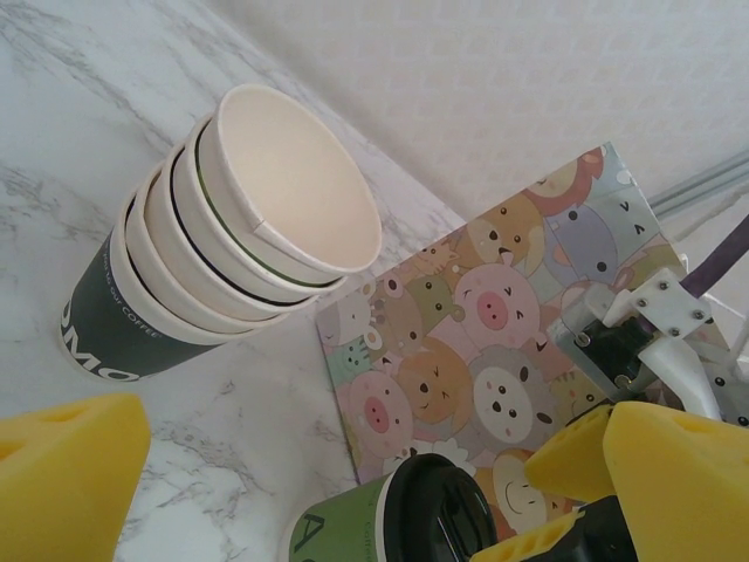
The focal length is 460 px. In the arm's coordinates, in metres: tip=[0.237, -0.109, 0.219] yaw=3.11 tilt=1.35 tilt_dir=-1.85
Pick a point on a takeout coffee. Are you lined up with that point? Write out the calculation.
Takeout coffee: pixel (351, 529)
Where the gripper would land if it went straight down: (23, 552)
Offset right in the picture ≈ 0.130 m
Offset up in the picture ≈ 0.022 m
Picture right, in the arm's axes = (cos(yaw), sin(yaw)) = (cos(3.11), sin(3.11)) = (-1.000, 0.032)
Picture up, in the arm's axes = (-sin(yaw), cos(yaw)) = (-0.032, -1.000)
Move = offset right × picture right + offset up × picture up = 0.130 × (-1.000, 0.032) + 0.022 × (-0.032, -1.000) = (-0.131, -0.018) m
Goal = tip + move = (0.237, -0.109) + (-0.131, -0.018) = (0.106, -0.127) m
Distance to move = √((-0.131)² + (-0.018)²) = 0.132 m
Lined up (within 0.02 m)? 0.132 ≥ 0.02, so no
